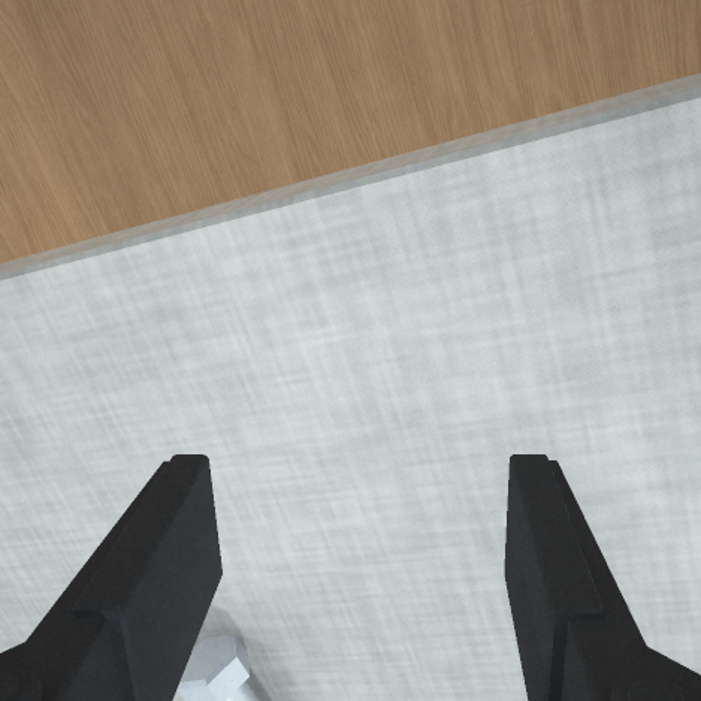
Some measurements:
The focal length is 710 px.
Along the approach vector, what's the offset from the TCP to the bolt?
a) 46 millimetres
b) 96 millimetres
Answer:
b
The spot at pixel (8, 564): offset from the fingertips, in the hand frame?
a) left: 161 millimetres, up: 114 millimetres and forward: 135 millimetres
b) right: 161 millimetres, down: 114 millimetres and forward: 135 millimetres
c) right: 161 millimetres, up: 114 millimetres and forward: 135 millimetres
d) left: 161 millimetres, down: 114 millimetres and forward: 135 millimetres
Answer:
d
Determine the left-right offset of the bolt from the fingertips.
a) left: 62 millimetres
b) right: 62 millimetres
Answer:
a
